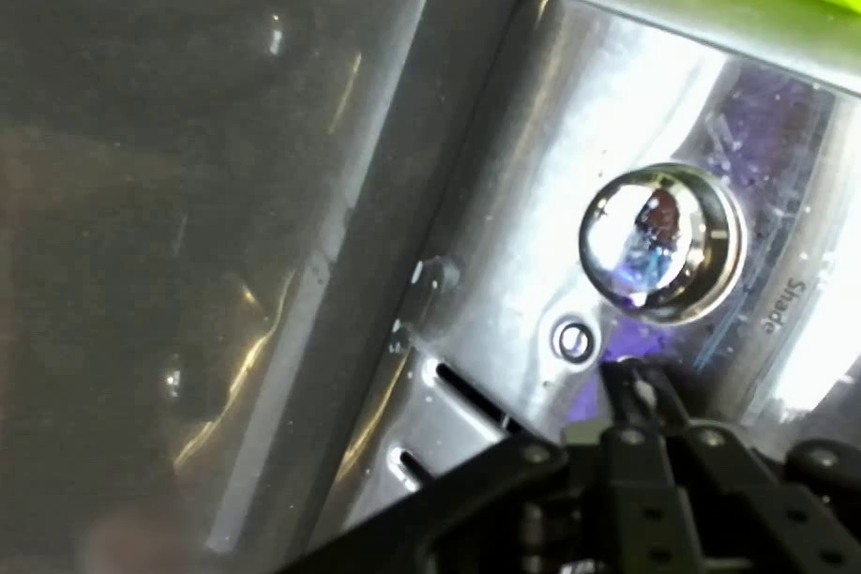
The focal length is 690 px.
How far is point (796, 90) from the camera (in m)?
0.154
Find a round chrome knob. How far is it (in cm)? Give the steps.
Pixel: (662, 226)
Edge pixels: (584, 216), (741, 265)
Span in pixels = sqrt((741 - 584)**2 + (265 - 216)**2) = 164 px
True span ~ 4.0 cm
Depth = focal length * true span / span in pixels = 690 * 4.0 / 164 = 16.8 cm
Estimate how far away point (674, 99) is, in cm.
17.0
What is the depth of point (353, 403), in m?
0.262
